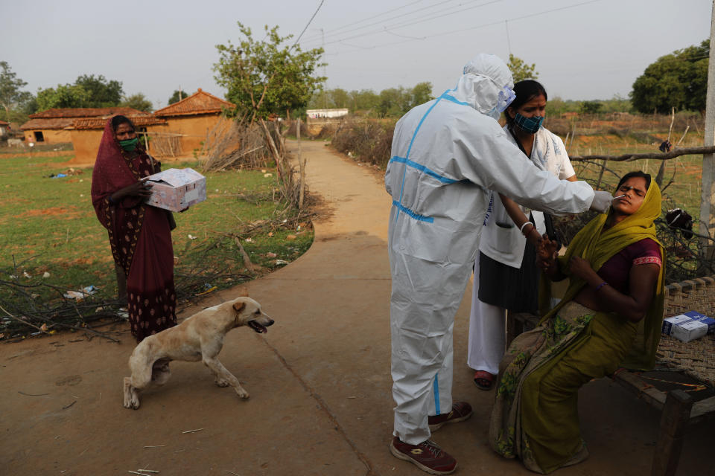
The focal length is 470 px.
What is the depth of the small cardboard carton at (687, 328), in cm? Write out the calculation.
Edges: (662, 333), (713, 319)
Actual span ≈ 31.9 cm
Span in the image = sqrt((713 - 662)^2 + (333 - 319)^2) = 53 px
Depth = focal length * actual span / span in the image = 470 * 31.9 / 53 = 282.9 cm
